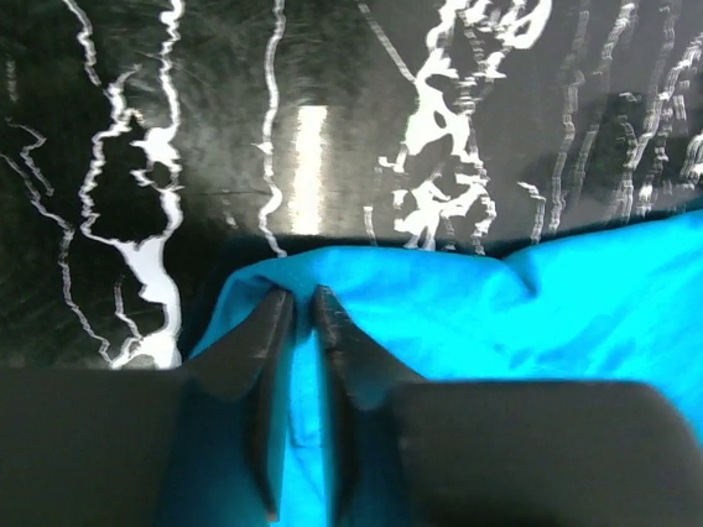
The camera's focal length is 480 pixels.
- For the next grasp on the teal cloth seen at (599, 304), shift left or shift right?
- Right.
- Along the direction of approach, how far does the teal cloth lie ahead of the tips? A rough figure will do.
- 2 inches.
